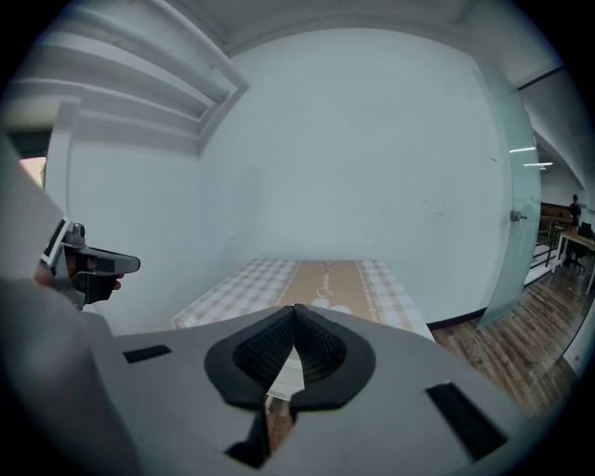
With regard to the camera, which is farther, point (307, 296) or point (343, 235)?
point (343, 235)

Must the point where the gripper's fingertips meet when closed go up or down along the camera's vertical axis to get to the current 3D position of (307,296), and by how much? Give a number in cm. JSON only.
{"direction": "down", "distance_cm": 16.6}

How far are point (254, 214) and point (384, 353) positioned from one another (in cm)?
96.3

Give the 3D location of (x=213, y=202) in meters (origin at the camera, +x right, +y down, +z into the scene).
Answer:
(-0.651, -0.264, 0.991)

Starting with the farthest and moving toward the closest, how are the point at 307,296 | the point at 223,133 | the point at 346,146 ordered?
the point at 223,133, the point at 346,146, the point at 307,296

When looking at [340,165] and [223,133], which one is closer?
[340,165]

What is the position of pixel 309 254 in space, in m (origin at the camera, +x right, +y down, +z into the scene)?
(0.078, 0.116, 0.881)

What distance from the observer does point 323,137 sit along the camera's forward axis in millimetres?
710

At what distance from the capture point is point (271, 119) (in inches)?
29.35

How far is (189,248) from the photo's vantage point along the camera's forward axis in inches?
34.53

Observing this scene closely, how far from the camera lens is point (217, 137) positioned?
2.808 feet

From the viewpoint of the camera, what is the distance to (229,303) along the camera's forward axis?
0.463 meters

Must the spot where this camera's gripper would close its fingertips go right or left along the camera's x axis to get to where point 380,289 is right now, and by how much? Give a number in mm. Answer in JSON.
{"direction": "right", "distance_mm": 317}

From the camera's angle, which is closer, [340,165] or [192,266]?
[340,165]

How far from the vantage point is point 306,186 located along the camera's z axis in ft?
2.643

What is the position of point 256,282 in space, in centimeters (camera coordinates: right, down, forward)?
(-18.5, 21.1, 61.2)

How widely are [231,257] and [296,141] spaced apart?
3.143 ft

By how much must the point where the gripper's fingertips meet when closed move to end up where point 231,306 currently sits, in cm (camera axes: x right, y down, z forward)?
(-22.5, 20.0, 34.2)

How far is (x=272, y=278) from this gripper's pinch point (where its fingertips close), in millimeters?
560

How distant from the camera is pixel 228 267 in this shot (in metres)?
1.086

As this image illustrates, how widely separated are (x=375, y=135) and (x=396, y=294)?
2.685 ft

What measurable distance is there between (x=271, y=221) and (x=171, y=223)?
680mm

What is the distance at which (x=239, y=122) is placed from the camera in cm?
79.2

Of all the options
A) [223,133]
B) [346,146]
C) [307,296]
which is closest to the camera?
[307,296]

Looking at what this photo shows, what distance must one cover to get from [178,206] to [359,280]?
1175mm

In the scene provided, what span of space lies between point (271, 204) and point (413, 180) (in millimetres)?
880

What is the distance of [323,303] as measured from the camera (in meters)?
0.436
